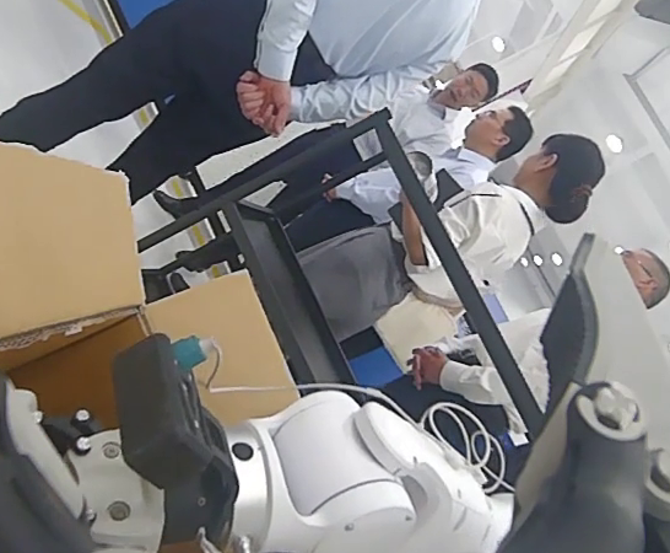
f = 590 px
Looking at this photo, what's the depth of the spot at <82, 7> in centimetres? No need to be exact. 300cm
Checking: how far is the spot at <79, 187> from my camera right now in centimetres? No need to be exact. 42cm
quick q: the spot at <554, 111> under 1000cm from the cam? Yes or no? yes
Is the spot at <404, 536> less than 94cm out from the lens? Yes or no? yes
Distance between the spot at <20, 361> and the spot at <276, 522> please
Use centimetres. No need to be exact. 28cm
